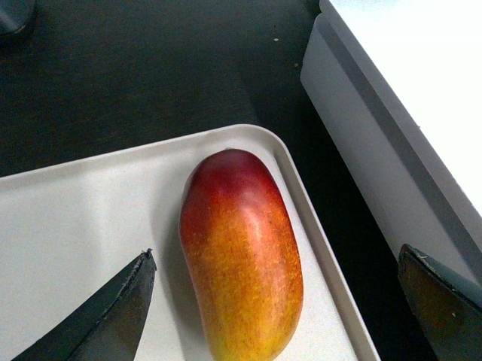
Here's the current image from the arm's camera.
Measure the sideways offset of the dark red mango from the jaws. left: 1.2 cm
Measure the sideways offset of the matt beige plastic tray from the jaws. left: 12.7 cm
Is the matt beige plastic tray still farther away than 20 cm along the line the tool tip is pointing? no
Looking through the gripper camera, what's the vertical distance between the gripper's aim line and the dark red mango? down: 2.8 cm
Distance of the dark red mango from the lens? about 13.9 cm
